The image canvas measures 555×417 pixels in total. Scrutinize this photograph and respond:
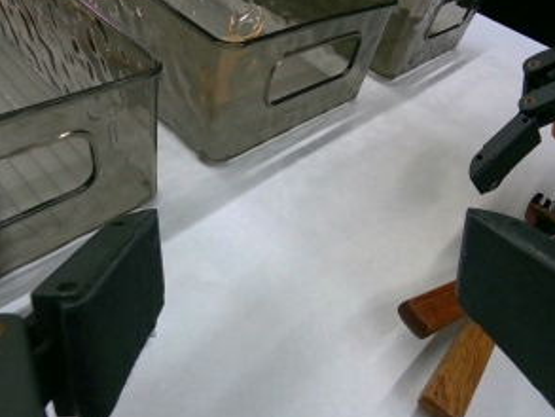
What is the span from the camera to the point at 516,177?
296 mm

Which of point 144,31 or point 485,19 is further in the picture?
point 485,19

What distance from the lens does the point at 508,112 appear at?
36.0 centimetres

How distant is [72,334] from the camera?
0.062m

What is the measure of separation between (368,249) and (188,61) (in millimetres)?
135

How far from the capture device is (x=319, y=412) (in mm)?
161

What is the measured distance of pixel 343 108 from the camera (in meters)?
0.309

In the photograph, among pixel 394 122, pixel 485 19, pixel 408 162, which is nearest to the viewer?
pixel 408 162

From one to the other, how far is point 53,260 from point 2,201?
4.2 cm

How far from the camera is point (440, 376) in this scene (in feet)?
0.536

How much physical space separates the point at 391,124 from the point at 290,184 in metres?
0.113

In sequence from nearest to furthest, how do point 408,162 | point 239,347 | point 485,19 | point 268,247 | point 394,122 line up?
point 239,347 < point 268,247 < point 408,162 < point 394,122 < point 485,19

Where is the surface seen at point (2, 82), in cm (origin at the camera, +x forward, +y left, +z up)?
(24.8, 16.7, 7.7)

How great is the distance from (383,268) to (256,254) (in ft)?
0.220

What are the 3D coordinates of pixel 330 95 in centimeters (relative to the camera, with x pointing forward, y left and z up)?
(28.4, -3.7, 7.8)

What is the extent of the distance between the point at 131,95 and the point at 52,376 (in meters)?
0.116

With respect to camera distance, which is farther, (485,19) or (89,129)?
(485,19)

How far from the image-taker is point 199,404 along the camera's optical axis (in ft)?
0.505

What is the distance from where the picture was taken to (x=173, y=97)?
229 mm

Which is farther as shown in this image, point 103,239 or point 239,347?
point 239,347

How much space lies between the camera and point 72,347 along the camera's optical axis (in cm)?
6.3

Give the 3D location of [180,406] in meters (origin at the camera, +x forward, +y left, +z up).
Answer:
(0.152, 0.036, -0.073)

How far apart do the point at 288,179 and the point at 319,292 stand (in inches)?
3.01
